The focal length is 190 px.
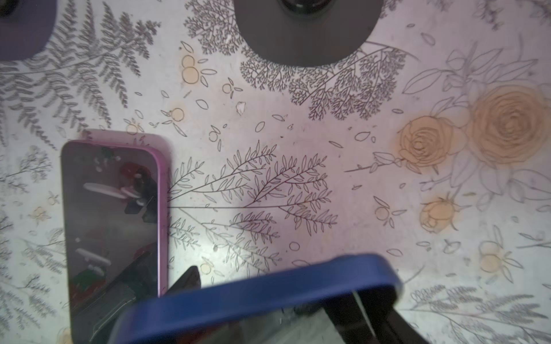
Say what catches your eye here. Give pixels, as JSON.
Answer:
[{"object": "blue-cased phone", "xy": [262, 286]}]

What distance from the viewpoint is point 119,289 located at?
0.131 meters

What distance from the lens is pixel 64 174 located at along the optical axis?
0.126 metres

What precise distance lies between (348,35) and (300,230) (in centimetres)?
10.8

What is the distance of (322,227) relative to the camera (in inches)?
4.67

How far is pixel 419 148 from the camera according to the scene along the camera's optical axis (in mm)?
108

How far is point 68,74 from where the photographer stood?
130 mm

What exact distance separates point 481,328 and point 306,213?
11.9cm

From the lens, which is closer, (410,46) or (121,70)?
(410,46)

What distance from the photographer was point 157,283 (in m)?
0.126

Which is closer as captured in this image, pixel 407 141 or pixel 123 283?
pixel 407 141

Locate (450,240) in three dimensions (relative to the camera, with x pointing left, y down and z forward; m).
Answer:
(-0.102, 0.039, 0.111)

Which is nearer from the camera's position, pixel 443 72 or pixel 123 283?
pixel 443 72

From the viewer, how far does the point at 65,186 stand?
0.416 ft

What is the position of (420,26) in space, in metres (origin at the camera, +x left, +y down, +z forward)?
(-0.079, -0.070, 0.103)

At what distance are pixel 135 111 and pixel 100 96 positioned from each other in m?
0.027

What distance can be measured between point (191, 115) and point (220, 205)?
2.22 inches

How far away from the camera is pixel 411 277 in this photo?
11.5 cm
